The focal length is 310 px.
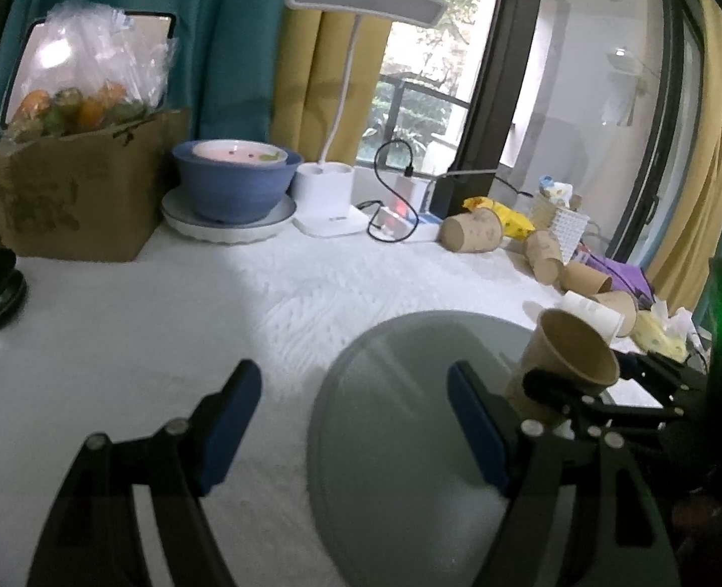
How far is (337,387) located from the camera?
20.1cm

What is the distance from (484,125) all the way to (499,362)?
18.62 inches

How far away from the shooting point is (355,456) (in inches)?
6.36

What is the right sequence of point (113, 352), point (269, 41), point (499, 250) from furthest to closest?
point (499, 250)
point (269, 41)
point (113, 352)

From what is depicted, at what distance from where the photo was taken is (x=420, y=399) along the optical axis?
20.8 centimetres

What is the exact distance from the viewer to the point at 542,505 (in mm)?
45

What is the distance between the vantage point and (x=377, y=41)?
0.309 m

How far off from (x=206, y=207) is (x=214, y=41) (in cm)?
24.0

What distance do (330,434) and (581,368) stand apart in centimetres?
18.3

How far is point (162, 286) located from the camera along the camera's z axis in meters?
0.233

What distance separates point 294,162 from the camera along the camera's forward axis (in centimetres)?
35.5

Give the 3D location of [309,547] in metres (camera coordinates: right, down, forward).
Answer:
(-0.024, 0.125, 0.111)

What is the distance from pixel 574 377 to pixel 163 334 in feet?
0.894

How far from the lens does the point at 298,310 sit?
0.852 feet

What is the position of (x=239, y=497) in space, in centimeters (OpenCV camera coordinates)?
(-6.1, 10.5, 12.3)

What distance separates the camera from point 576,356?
185mm

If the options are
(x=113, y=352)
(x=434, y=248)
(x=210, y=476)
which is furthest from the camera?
(x=434, y=248)

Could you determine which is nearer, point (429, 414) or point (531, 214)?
point (429, 414)

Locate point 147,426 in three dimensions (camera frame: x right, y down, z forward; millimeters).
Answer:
(-123, 79, 134)

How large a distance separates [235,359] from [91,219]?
0.659 ft

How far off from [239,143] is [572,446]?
0.453m

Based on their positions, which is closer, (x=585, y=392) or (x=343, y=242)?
(x=585, y=392)

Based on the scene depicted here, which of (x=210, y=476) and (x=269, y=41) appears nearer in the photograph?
(x=210, y=476)
